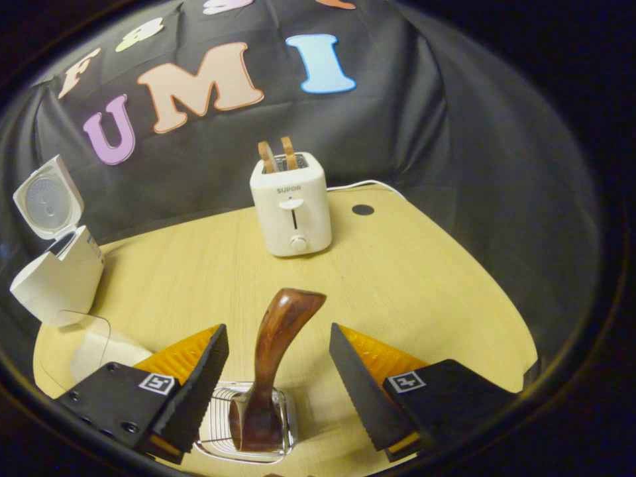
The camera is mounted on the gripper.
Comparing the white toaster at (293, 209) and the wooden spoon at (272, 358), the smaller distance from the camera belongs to the wooden spoon.
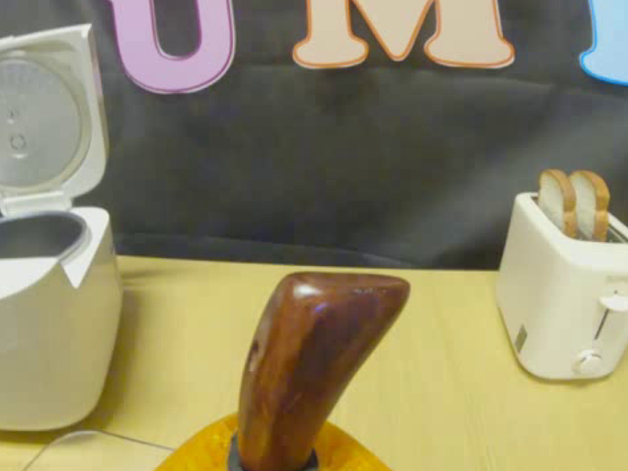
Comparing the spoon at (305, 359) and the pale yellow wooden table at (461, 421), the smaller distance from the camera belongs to the spoon.
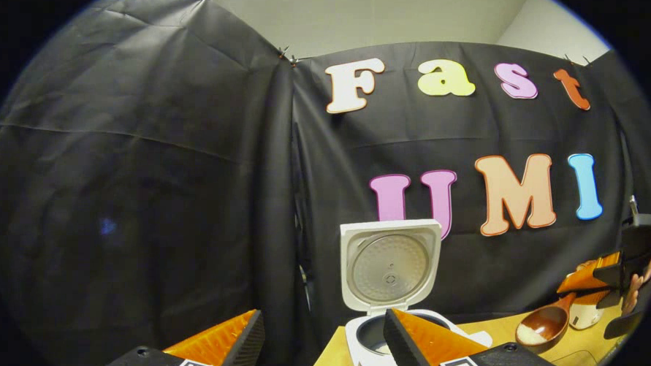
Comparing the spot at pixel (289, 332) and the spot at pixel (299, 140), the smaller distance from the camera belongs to the spot at pixel (289, 332).
